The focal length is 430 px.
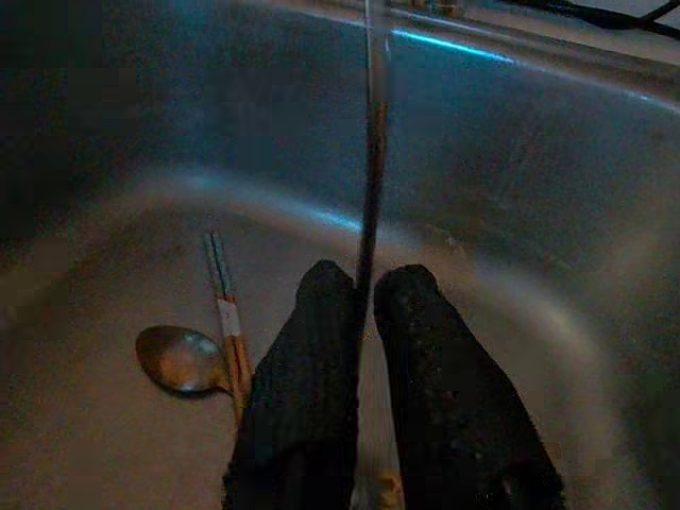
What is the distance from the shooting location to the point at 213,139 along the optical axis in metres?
0.338

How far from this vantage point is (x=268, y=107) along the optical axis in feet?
1.029

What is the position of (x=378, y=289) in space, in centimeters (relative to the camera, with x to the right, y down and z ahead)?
(0.8, 0.9, 9.1)

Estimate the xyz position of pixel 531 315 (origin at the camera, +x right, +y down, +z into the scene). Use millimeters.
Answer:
(145, 50, 317)

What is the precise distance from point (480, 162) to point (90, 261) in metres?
0.297

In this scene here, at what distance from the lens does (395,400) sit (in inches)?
2.79

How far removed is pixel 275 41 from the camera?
286 mm

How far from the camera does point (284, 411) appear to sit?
0.059 meters

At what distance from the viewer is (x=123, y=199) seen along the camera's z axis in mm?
341

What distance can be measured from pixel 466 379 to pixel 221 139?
316mm

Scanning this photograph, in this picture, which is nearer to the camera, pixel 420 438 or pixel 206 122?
pixel 420 438

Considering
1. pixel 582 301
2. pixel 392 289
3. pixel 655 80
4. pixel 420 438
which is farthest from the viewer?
pixel 582 301

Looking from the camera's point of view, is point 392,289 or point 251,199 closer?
point 392,289

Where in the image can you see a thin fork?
(373, 160)

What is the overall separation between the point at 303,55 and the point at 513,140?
15.2cm

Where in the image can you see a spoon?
(180, 358)

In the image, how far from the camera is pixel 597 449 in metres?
0.260

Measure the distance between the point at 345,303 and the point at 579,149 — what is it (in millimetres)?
246

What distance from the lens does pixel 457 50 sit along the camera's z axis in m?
0.263
